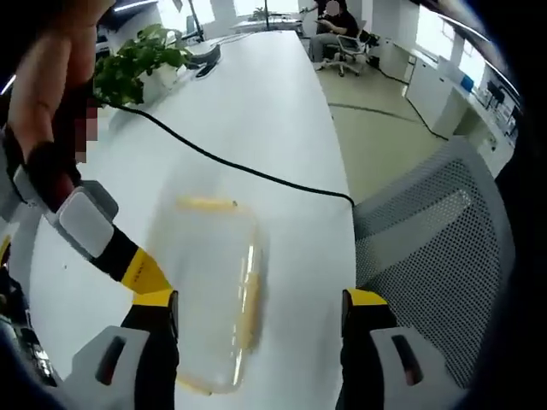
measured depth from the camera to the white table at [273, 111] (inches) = 13.1
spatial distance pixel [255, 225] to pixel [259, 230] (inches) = 0.3
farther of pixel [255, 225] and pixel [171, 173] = pixel [171, 173]
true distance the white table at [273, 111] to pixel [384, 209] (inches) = 10.8
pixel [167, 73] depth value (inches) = 15.4
